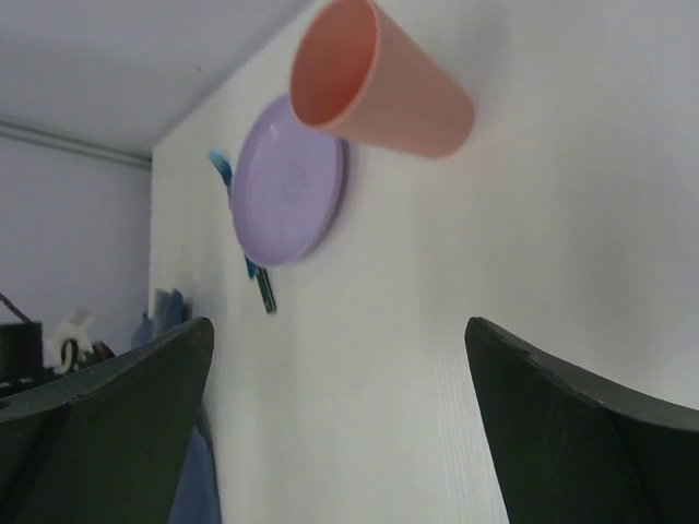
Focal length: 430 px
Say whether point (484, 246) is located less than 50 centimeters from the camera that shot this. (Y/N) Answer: Y
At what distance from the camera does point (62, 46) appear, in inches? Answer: 22.7 inches
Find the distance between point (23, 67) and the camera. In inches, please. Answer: 24.1 inches
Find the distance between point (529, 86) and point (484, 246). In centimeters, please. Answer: 11.9 centimeters
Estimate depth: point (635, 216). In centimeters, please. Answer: 25.2 centimeters
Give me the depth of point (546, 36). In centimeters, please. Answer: 29.9 centimeters
